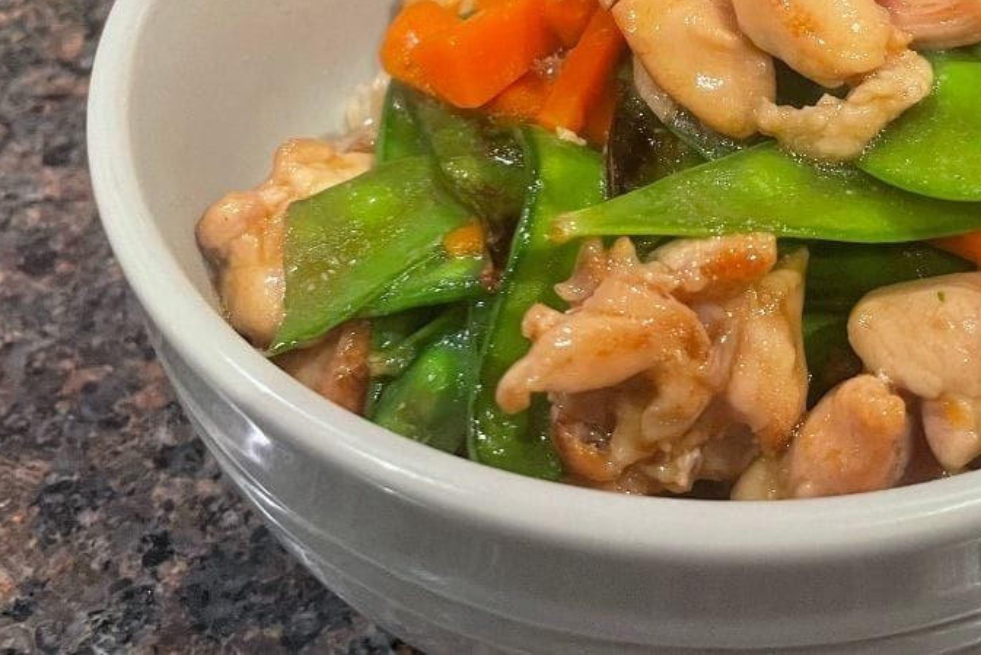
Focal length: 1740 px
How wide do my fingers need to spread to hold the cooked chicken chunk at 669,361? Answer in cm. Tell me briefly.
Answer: I'd estimate 2.9 cm.
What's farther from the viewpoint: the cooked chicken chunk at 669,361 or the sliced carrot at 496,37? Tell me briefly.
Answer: The sliced carrot is more distant.
